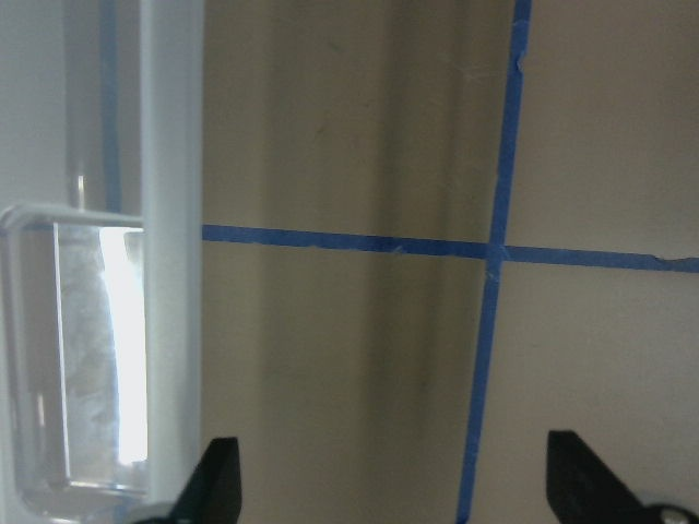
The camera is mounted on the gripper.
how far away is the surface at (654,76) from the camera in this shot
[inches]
11.9
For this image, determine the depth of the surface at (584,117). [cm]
30.7
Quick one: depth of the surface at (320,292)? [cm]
32.5
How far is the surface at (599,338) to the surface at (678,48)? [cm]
18.4
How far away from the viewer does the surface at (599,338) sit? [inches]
13.2
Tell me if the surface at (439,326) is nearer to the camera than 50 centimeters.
Yes
